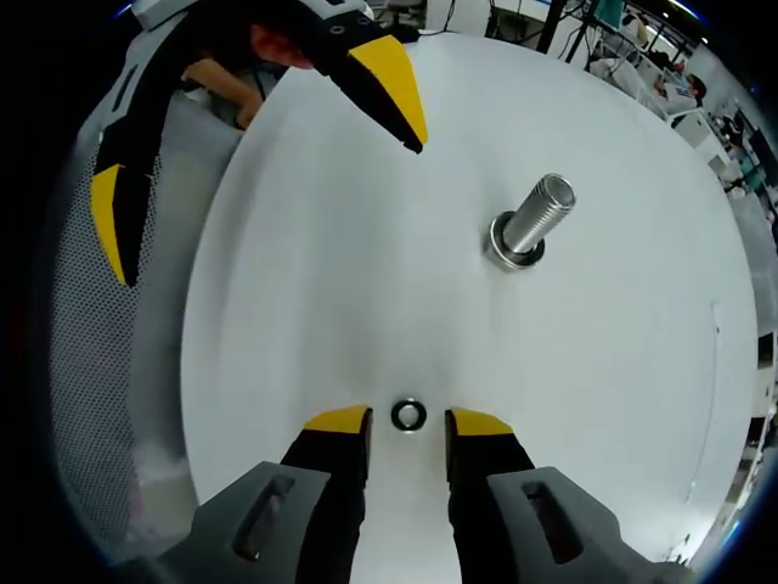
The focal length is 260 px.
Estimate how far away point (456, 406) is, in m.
0.131
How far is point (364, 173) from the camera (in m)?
0.166
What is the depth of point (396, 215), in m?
0.157
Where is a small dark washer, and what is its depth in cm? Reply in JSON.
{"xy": [410, 415], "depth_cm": 13.0}
